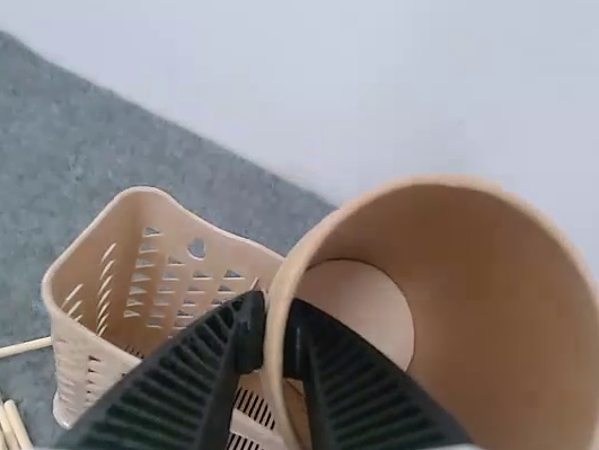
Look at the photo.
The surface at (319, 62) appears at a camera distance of 40.7 cm.
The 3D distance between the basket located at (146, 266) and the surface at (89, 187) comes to 15.2 cm.
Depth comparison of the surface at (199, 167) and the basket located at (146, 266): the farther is the surface at (199, 167).
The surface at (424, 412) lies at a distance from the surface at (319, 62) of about 35.8 cm.
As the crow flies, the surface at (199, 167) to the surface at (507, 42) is 26.9 cm.
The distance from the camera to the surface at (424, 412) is 8.8 cm.
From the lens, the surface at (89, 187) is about 40.4 cm away.
